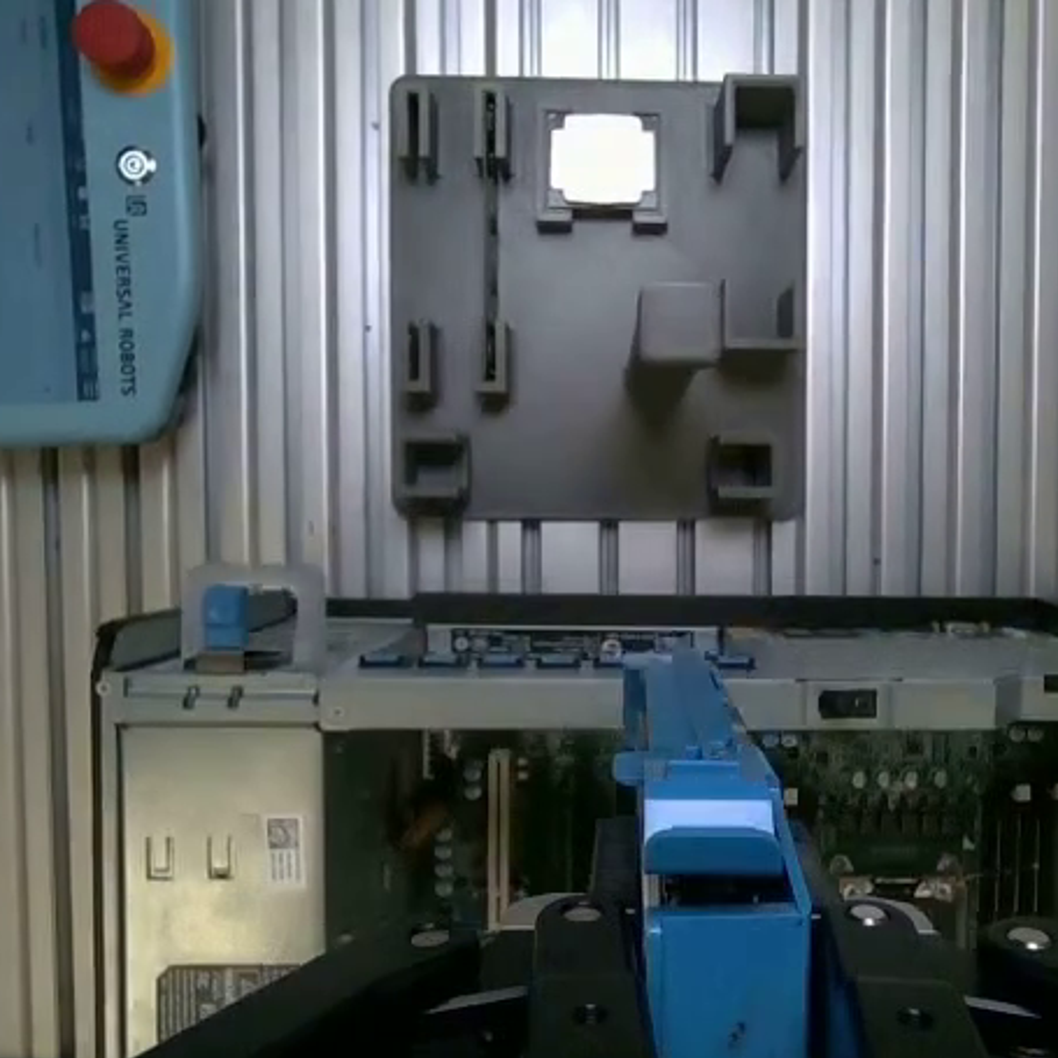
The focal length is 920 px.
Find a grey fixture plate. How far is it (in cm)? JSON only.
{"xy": [589, 431], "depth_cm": 45.8}
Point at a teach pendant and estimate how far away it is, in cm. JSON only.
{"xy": [5, 233], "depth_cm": 41.2}
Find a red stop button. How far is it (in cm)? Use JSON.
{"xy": [115, 36], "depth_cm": 38.6}
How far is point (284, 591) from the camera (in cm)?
32.9
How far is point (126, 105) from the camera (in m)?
0.403
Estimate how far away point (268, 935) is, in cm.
30.2
